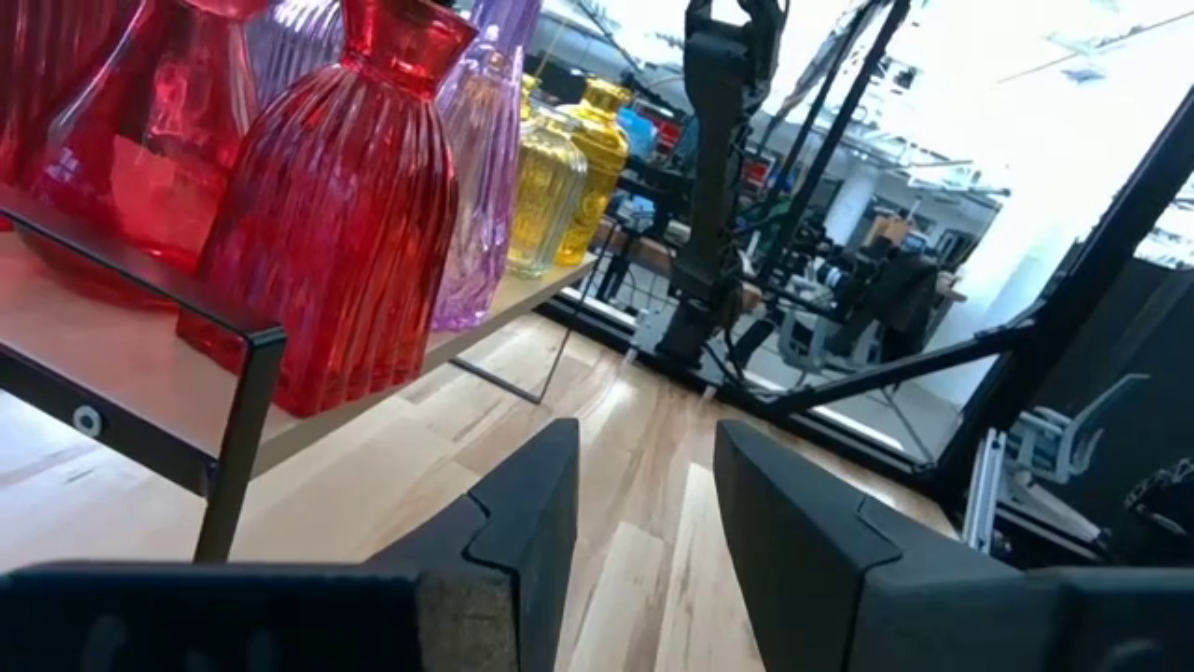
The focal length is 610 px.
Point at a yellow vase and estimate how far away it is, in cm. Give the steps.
Pixel: (599, 137)
Endpoints: (586, 249), (597, 79)
Size in the image = √((597 - 586)² + (249 - 79)²) = 170 px
Physical size ≈ 11.5 cm
Distance from the camera = focal length · physical size / size in the image = 610 · 11.5 / 170 = 41.3 cm
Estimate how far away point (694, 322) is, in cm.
75.7
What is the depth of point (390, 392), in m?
0.21
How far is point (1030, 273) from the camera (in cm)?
391.5
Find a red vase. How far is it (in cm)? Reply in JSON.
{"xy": [325, 249], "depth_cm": 15.7}
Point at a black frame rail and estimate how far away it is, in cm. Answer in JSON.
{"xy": [217, 476], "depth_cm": 13.7}
